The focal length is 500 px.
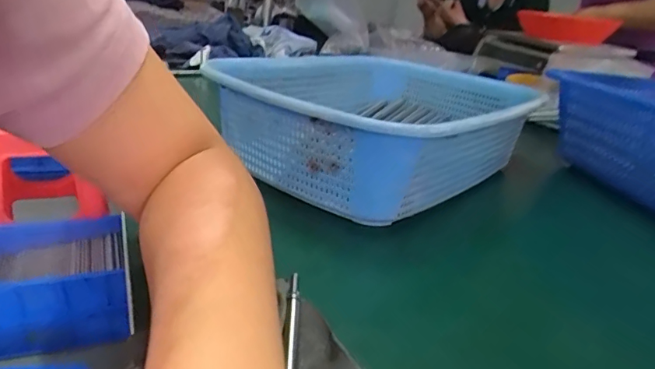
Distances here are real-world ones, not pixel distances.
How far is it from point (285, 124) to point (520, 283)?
0.474 meters

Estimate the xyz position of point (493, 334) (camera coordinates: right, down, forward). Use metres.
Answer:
(0.255, 0.230, 0.764)

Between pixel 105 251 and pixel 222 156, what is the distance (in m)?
1.120

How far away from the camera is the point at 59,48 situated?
0.214 meters

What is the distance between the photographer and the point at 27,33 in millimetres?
205

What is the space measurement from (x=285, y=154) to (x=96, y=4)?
0.191m

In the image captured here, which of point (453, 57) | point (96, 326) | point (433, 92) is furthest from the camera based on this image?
point (96, 326)

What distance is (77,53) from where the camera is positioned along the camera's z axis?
219 millimetres

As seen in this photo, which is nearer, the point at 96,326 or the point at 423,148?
the point at 423,148

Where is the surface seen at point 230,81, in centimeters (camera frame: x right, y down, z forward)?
(-7.8, -8.4, 40.3)

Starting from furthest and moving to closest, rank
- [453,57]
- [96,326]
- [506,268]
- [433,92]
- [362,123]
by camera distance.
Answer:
[96,326] > [453,57] > [506,268] > [433,92] > [362,123]

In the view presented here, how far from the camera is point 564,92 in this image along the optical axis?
1.823 ft

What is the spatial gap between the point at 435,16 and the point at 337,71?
882mm

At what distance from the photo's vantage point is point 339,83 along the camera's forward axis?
0.620 metres

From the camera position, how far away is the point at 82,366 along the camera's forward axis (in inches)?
39.51

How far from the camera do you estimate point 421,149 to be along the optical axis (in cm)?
34.2

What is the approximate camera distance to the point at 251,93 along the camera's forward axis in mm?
392

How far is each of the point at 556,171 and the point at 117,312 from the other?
102.3cm

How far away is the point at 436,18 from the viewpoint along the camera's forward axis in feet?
4.544

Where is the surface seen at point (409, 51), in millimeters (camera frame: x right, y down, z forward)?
(179, -289, 1083)

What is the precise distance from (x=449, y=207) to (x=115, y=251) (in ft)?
2.824

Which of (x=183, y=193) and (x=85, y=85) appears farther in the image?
(x=183, y=193)

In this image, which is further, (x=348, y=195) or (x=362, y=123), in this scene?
(x=348, y=195)
